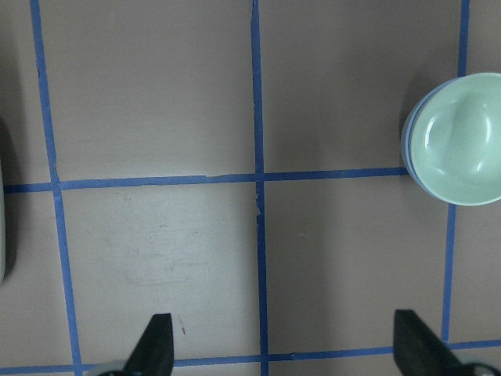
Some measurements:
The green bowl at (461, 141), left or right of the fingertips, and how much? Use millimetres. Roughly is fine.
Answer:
right 230
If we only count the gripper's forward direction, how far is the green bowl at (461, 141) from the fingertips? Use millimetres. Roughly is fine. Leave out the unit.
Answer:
278
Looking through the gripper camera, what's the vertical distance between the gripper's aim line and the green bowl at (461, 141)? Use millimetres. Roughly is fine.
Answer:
up 83
